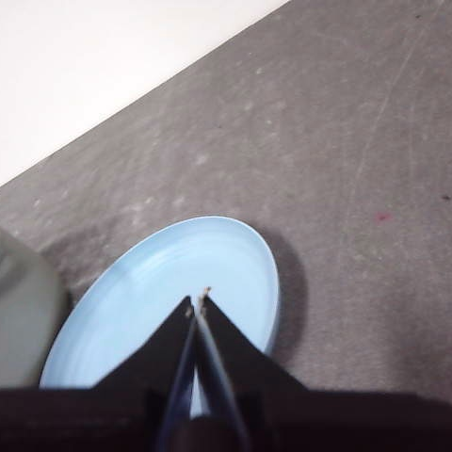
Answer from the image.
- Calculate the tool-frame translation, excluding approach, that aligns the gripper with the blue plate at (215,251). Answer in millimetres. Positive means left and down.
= (-15, 70)
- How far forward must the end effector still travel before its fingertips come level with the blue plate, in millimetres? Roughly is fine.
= 192
